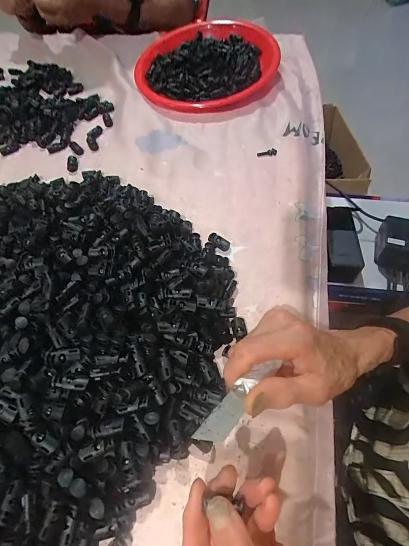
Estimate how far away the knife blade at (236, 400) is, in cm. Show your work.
Opposite edges: (272, 360), (206, 441)
True size ≈ 7.6 cm
Size in the image = sqrt((272 - 206)^2 + (441 - 360)^2) = 104 px
Focal length ≈ 310 px
Distance = focal length * true size / size in the image = 310 * 7.6 / 104 = 22.7 cm
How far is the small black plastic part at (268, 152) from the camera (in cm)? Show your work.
Opposite edges: (256, 154), (277, 151)
True size ≈ 3.2 cm
Size in the image = sqrt((277 - 256)^2 + (154 - 151)^2) = 21 px
Distance = focal length * true size / size in the image = 310 * 3.2 / 21 = 47.2 cm
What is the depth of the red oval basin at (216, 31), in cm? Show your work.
Opposite edges: (133, 75), (280, 58)
True size ≈ 29.4 cm
Size in the image = sqrt((280 - 133)^2 + (75 - 58)^2) = 148 px
Distance = focal length * true size / size in the image = 310 * 29.4 / 148 = 61.6 cm
